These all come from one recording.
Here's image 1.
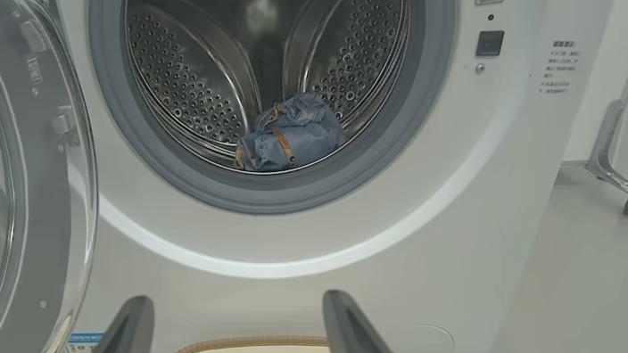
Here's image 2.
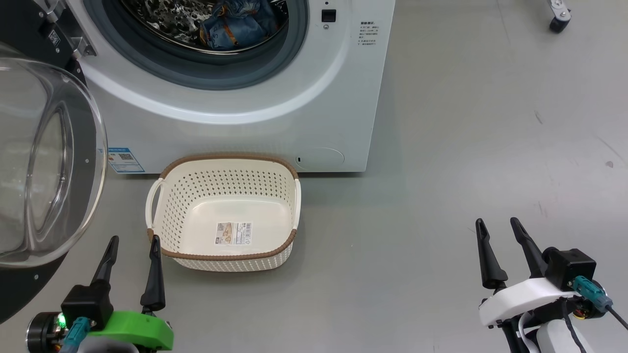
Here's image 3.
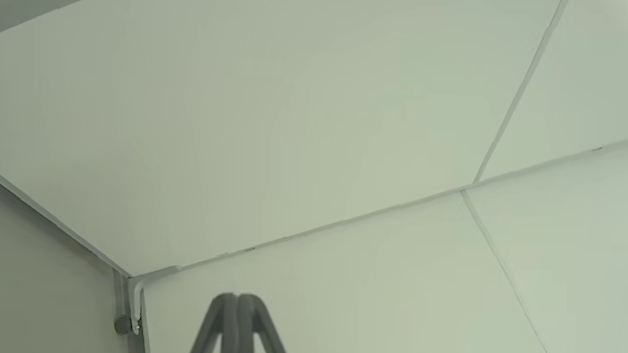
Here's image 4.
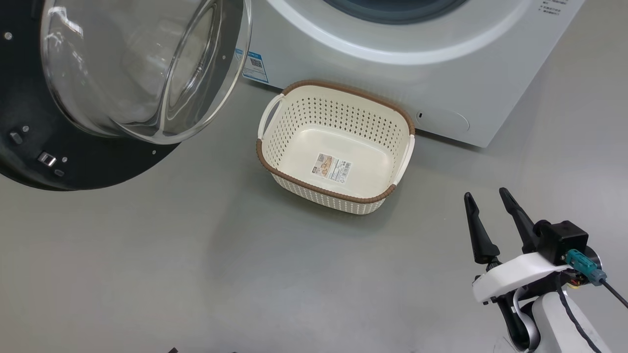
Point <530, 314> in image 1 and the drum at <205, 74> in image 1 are 71 cm apart.
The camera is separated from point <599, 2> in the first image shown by 43 cm.
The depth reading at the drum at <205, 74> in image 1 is 77 cm.
